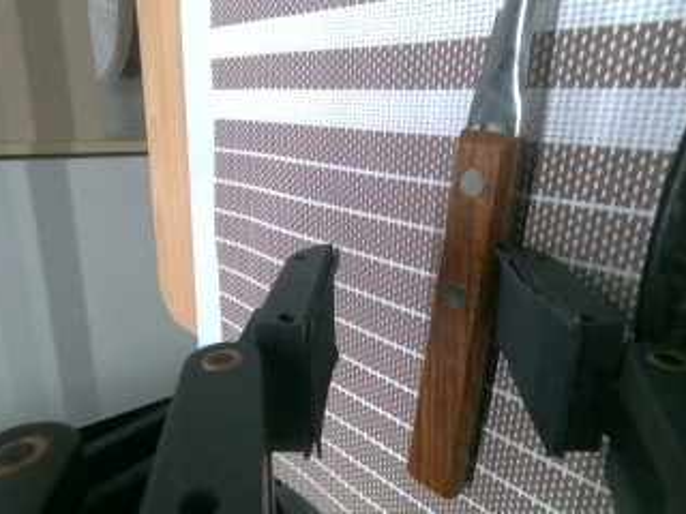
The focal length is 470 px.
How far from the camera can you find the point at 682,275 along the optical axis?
6.4cm

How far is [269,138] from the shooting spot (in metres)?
0.169

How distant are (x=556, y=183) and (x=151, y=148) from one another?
259 mm

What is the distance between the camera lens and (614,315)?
65 millimetres

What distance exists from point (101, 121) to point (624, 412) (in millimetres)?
1281

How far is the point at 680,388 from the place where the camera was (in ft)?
0.180

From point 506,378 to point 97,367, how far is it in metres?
1.278

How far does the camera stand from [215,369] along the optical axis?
0.069 metres

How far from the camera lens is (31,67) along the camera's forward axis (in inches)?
40.37

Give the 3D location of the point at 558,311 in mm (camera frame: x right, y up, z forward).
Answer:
(33, -8, 69)

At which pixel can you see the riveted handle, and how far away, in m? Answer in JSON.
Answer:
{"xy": [457, 322], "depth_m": 0.096}

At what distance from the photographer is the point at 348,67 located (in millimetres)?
136

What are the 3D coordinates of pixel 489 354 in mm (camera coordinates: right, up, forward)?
(35, -23, 108)

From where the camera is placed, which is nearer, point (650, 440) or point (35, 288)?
point (650, 440)

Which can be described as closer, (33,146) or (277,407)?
(277,407)

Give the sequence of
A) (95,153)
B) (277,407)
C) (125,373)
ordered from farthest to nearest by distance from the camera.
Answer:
(125,373)
(95,153)
(277,407)

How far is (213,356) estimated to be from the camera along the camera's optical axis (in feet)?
0.237

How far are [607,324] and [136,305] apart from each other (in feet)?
4.211
